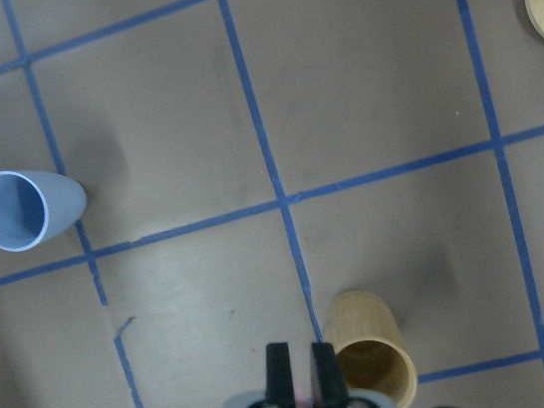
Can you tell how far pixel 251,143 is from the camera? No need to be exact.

52 centimeters

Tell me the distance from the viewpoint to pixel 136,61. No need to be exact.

52 centimeters

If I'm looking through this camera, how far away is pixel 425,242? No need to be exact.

51 centimeters

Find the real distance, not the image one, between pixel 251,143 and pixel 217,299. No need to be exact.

19 centimeters

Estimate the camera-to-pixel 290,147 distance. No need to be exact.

52 centimeters

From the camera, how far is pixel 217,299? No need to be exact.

55 centimeters

